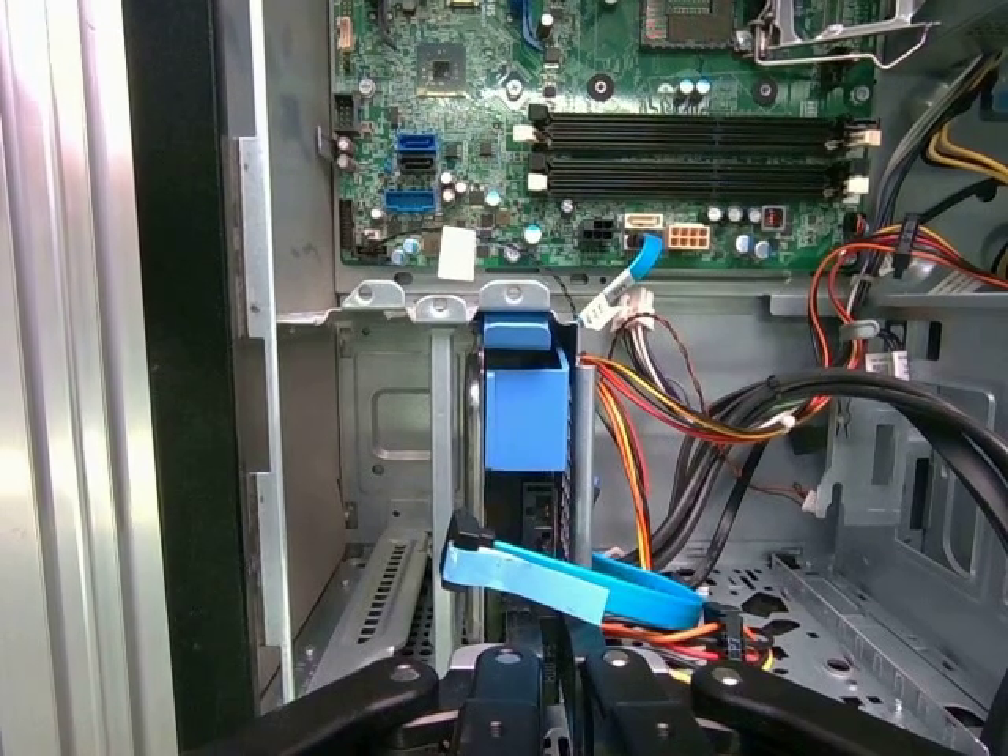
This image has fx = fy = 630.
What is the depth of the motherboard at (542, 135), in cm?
28.5
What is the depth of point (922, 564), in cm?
25.7
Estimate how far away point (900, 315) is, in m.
0.271
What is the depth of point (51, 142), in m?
0.303
